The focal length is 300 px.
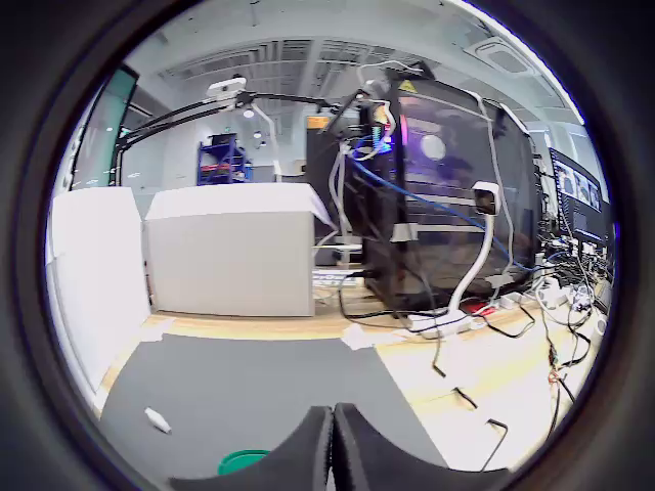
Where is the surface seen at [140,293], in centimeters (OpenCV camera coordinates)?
(-37.9, 7.9, 43.8)

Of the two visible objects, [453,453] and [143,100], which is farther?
[143,100]

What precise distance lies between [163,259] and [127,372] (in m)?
0.28

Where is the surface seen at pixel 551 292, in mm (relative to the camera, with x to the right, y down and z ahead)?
(564, 98, 479)

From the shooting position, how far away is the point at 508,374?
27.2 centimetres

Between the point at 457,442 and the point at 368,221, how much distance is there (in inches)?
19.22

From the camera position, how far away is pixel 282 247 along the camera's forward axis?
0.49 m

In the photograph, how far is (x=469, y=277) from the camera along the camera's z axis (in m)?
0.46

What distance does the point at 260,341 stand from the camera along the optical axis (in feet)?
1.40

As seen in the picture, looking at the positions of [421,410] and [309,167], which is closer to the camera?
[421,410]

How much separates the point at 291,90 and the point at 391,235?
4.48 metres

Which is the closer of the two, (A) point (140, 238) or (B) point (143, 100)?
(A) point (140, 238)

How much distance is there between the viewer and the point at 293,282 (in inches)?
20.19

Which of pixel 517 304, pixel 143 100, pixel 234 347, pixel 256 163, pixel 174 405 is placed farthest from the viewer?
pixel 256 163

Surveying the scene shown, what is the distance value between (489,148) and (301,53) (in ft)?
11.59

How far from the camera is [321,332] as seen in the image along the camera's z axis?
465mm

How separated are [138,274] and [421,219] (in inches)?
21.36

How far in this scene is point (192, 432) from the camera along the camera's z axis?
7.52 inches

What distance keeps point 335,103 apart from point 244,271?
35.4 centimetres

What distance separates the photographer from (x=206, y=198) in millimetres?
487

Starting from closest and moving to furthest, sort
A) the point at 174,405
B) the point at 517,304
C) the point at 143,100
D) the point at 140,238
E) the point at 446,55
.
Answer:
the point at 174,405
the point at 140,238
the point at 517,304
the point at 446,55
the point at 143,100

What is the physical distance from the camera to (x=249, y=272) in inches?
19.63

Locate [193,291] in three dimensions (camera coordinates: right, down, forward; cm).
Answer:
(-26.2, 7.2, 49.5)
